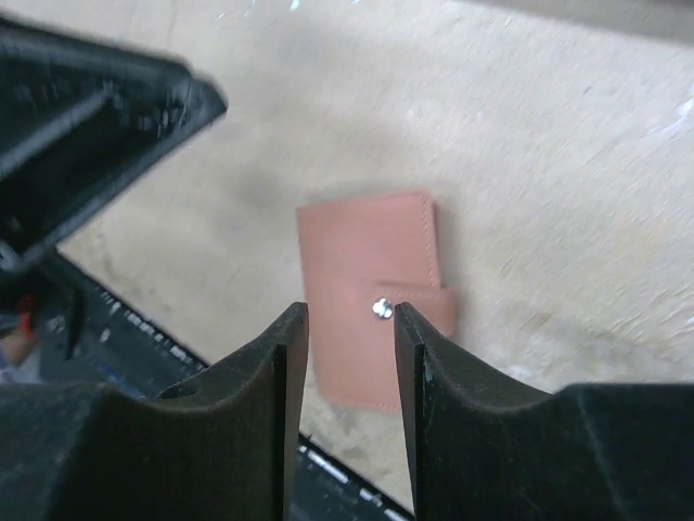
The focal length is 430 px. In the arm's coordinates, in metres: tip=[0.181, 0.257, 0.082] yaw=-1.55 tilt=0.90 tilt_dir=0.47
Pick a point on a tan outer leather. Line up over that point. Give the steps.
Tan outer leather: pixel (370, 249)
Going straight down, the gripper lands at: (405, 290)
Gap right in the image ~ -0.018 m
Gap up in the image ~ 0.018 m
Image right, in the arm's axes = (cos(yaw), sin(yaw)) = (cos(-1.55), sin(-1.55)) = (0.021, -1.000)
Image up, in the arm's axes = (-sin(yaw), cos(yaw)) = (1.000, 0.021)
Move = gap right * image right + gap up * image up = -0.018 * (0.021, -1.000) + 0.018 * (1.000, 0.021) = (0.018, 0.018) m
Target = tip + move = (0.181, 0.257) + (0.018, 0.018) = (0.199, 0.275) m
Length of the move = sqrt(0.018**2 + 0.018**2) = 0.025 m
Lined up already (within 0.02 m)? 0.025 >= 0.02, so no
